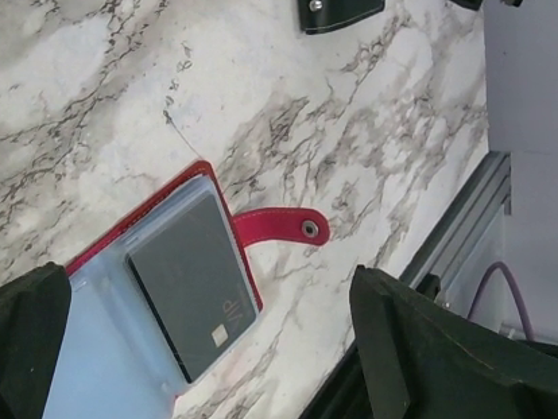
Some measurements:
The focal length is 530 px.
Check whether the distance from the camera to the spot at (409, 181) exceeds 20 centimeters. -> Yes
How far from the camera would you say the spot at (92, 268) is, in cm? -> From the lens, the spot at (92, 268) is about 21.4 centimeters away.
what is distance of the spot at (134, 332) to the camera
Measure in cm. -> The estimated depth of the spot at (134, 332) from the camera is 23.2 centimeters.
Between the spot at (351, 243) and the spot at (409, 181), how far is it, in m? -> Straight-line distance, the spot at (409, 181) to the spot at (351, 243): 0.097 meters.
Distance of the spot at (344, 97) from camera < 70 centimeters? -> Yes
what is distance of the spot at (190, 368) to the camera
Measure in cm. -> From the lens, the spot at (190, 368) is about 26.4 centimeters away.
